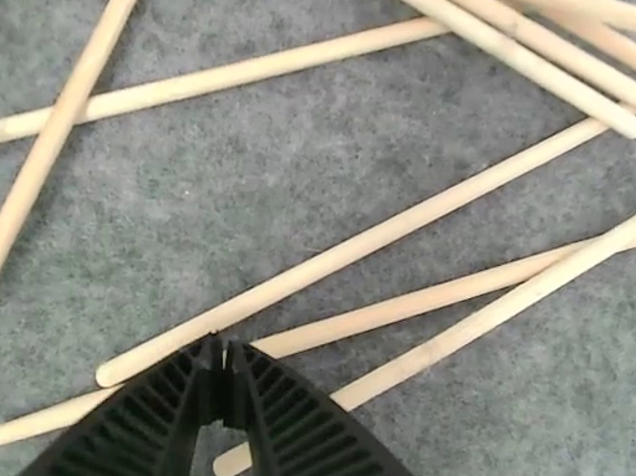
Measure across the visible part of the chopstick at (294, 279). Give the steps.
Real span ≈ 15.3 cm
Edges: (97, 379), (601, 124)
Apparent span = √((601 − 97)² + (379 − 124)²) = 565 px
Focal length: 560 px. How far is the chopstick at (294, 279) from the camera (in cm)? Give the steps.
Depth = focal length × real span / apparent span = 560 × 15.3 / 565 = 15.2 cm
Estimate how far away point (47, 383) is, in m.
0.136
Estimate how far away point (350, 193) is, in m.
0.152
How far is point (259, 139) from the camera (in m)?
0.151
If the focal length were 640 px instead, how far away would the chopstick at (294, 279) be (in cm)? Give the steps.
Depth = focal length × real span / apparent span = 640 × 15.3 / 565 = 17.3 cm
